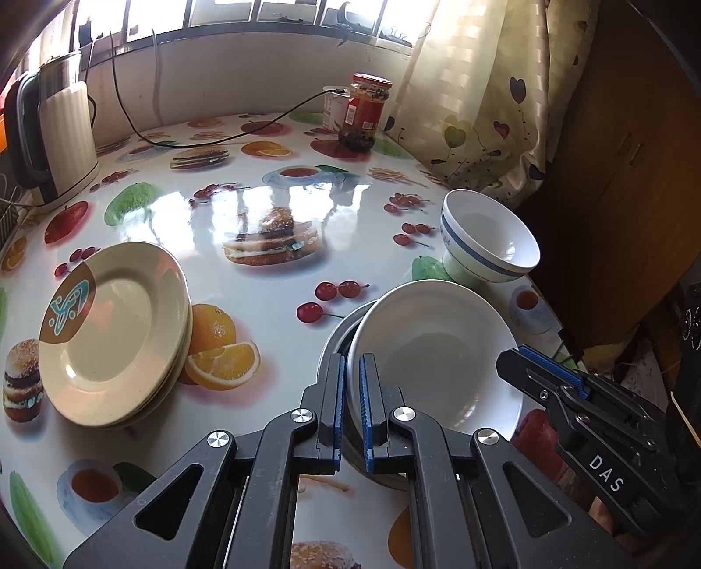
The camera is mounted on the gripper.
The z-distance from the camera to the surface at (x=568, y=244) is 709 mm.
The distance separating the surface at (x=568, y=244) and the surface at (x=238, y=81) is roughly 1093 mm.
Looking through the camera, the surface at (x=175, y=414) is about 139 mm away.
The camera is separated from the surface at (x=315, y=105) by 515 mm.
